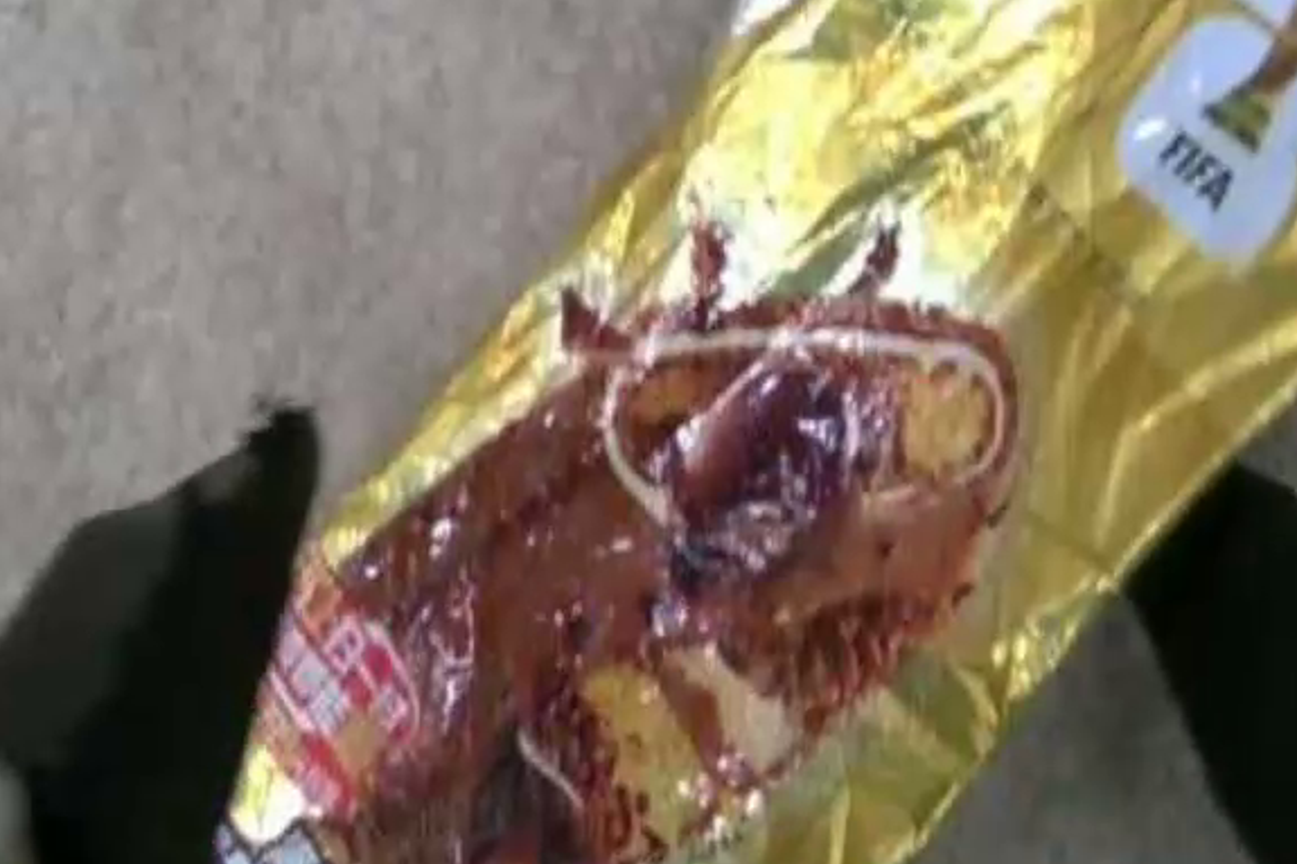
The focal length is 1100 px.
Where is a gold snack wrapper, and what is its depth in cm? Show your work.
Pixel: (695, 601)
Opposite edges: (604, 196), (1075, 631)
Apparent size = √((1075 - 604)² + (631 - 196)²) = 641 px
True size ≈ 6.7 cm
Depth = focal length · true size / apparent size = 1100 · 6.7 / 641 = 11.5 cm
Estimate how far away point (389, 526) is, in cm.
14.2
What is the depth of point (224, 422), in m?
0.16
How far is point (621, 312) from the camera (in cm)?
13.4
